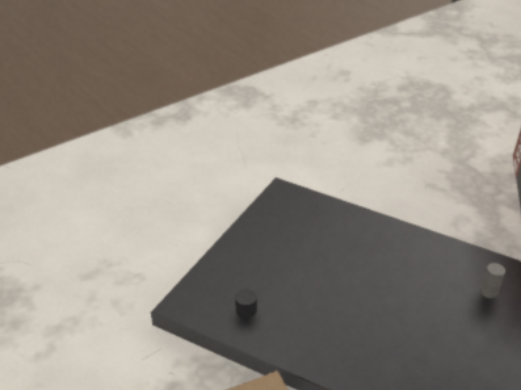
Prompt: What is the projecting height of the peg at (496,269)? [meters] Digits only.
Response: 0.015

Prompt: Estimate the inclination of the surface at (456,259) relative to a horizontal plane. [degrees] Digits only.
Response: 0

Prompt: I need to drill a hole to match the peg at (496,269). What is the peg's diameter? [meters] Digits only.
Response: 0.008

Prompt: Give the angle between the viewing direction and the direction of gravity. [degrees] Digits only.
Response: 52

